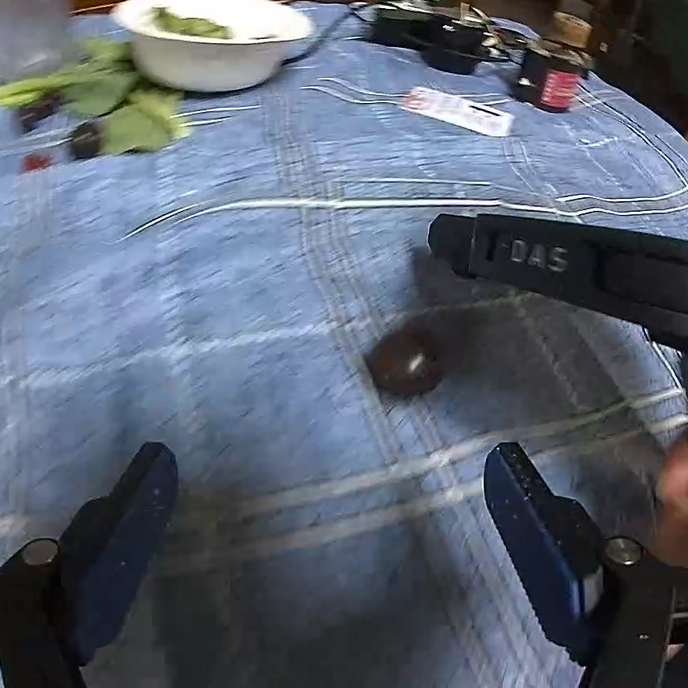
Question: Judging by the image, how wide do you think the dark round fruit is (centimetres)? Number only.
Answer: 2.7

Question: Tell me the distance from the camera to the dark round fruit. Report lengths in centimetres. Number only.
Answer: 17.8

